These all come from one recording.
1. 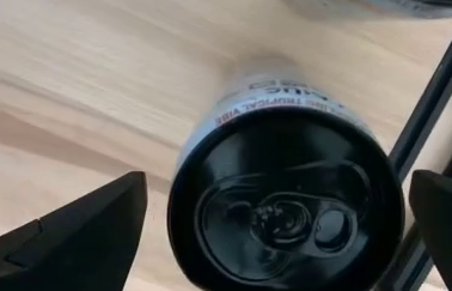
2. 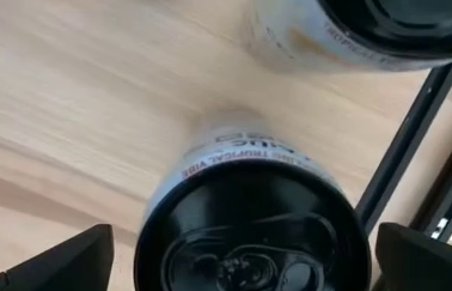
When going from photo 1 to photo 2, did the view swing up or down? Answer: up
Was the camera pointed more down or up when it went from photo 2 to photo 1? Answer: down
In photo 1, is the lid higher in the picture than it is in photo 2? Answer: yes
